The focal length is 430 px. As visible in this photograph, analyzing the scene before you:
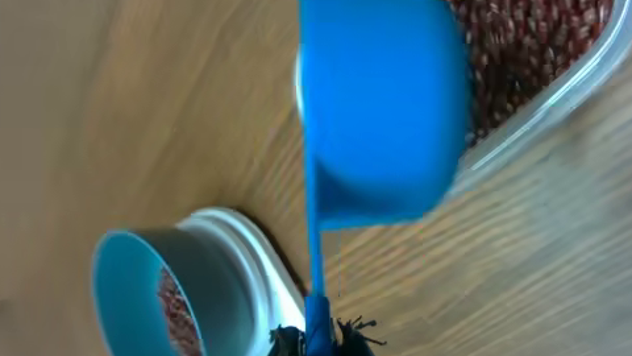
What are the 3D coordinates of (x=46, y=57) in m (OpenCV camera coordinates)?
(-0.304, -0.136, 0.498)

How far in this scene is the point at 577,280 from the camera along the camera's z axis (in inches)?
9.10

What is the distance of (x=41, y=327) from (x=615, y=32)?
3.224ft

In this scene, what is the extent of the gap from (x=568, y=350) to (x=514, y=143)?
14.6cm

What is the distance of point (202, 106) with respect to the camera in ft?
1.349

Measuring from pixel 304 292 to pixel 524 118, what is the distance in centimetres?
24.8

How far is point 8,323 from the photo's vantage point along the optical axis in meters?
0.915

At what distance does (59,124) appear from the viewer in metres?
0.590

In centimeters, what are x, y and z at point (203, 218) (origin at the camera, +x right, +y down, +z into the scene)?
(-10.2, 3.7, 39.4)

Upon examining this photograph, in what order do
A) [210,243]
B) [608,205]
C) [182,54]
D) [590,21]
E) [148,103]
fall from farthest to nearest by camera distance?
1. [148,103]
2. [182,54]
3. [210,243]
4. [608,205]
5. [590,21]

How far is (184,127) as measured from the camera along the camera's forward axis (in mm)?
434

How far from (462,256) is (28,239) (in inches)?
30.53

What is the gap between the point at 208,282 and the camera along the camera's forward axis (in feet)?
1.046

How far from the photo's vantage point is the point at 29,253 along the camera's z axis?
0.792 meters

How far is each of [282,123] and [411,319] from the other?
0.598 feet

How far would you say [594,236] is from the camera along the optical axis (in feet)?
0.730

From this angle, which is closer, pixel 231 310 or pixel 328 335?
pixel 328 335

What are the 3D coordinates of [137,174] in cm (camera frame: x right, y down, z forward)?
(-20.7, -0.3, 50.6)

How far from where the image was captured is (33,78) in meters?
0.511

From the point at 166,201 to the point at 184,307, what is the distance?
0.448ft

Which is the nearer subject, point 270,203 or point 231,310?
point 231,310

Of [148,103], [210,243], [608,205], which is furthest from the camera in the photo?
[148,103]

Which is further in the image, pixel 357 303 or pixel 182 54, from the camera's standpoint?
pixel 182 54
